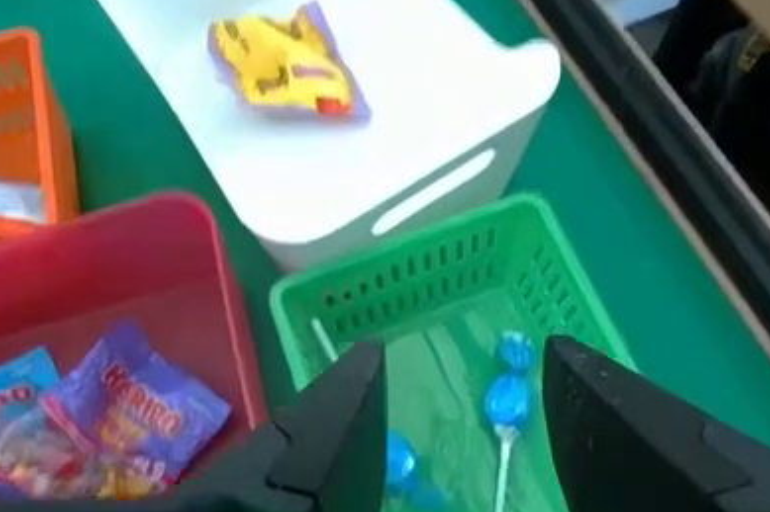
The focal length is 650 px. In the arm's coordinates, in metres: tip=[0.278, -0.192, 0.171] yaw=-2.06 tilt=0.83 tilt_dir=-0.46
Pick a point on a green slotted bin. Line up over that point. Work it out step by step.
Green slotted bin: at (478, 277)
Where the gripper would land: (438, 504)
Error right in the picture ≈ 0.019 m
Error up in the picture ≈ 0.092 m
Picture right, in the arm's axes = (cos(yaw), sin(yaw)) = (cos(-2.06), sin(-2.06)) = (-0.470, -0.883)
Picture up, in the arm's axes = (-sin(yaw), cos(yaw)) = (0.883, -0.470)
Move = error right × picture right + error up × picture up = 0.019 × (-0.470, -0.883) + 0.092 × (0.883, -0.470) = (0.072, -0.060) m
Goal = tip + move = (0.278, -0.192) + (0.072, -0.060) = (0.350, -0.252) m
Length of the move = √(0.072² + (-0.060)²) = 0.094 m
Lined up before moving (within 0.02 m)? 0.094 ≥ 0.02, so no
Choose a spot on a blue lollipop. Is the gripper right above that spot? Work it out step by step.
Blue lollipop: at (509, 390)
Where the gripper would land: (438, 504)
Error right in the picture ≈ 0.030 m
Error up in the picture ≈ 0.042 m
Picture right, in the arm's axes = (cos(yaw), sin(yaw)) = (cos(-2.06), sin(-2.06)) = (-0.470, -0.883)
Picture up, in the arm's axes = (-sin(yaw), cos(yaw)) = (0.883, -0.470)
Move = error right × picture right + error up × picture up = 0.030 × (-0.470, -0.883) + 0.042 × (0.883, -0.470) = (0.023, -0.046) m
Goal = tip + move = (0.278, -0.192) + (0.023, -0.046) = (0.301, -0.238) m
Length of the move = √(0.023² + (-0.046)²) = 0.051 m
Lined up (within 0.02 m)? 0.051 ≥ 0.02, so no
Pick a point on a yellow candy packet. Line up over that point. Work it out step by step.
Yellow candy packet: at (276, 56)
Where the gripper would land: (438, 504)
Error right in the picture ≈ -0.075 m
Error up in the picture ≈ 0.203 m
Picture right, in the arm's axes = (cos(yaw), sin(yaw)) = (cos(-2.06), sin(-2.06)) = (-0.470, -0.883)
Picture up, in the arm's axes = (-sin(yaw), cos(yaw)) = (0.883, -0.470)
Move = error right × picture right + error up × picture up = -0.075 × (-0.470, -0.883) + 0.203 × (0.883, -0.470) = (0.214, -0.029) m
Goal = tip + move = (0.278, -0.192) + (0.214, -0.029) = (0.492, -0.221) m
Length of the move = √(0.214² + (-0.029)²) = 0.216 m
Lined up before moving (within 0.02 m)? 0.216 ≥ 0.02, so no
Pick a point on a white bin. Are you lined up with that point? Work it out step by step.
White bin: at (333, 182)
Where the gripper would land: (438, 504)
Error right in the picture ≈ -0.048 m
Error up in the picture ≈ 0.150 m
Picture right, in the arm's axes = (cos(yaw), sin(yaw)) = (cos(-2.06), sin(-2.06)) = (-0.470, -0.883)
Picture up, in the arm's axes = (-sin(yaw), cos(yaw)) = (0.883, -0.470)
Move = error right × picture right + error up × picture up = -0.048 × (-0.470, -0.883) + 0.150 × (0.883, -0.470) = (0.155, -0.028) m
Goal = tip + move = (0.278, -0.192) + (0.155, -0.028) = (0.433, -0.220) m
Length of the move = √(0.155² + (-0.028)²) = 0.158 m
Lined up (within 0.02 m)? 0.158 ≥ 0.02, so no
